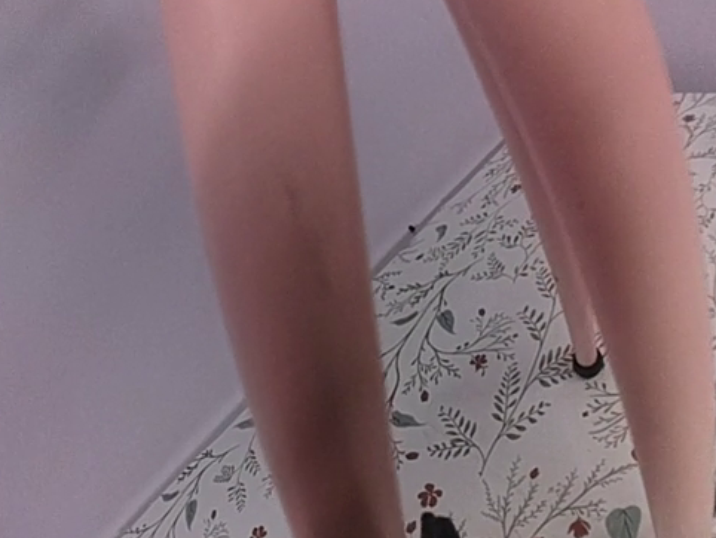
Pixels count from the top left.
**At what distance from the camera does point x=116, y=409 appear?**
44.4 cm, roughly.

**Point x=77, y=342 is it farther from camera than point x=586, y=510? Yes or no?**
yes

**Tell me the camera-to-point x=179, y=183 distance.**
Point x=179, y=183 sits about 44.6 cm away.

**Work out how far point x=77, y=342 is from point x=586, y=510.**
About 42.8 cm apart.

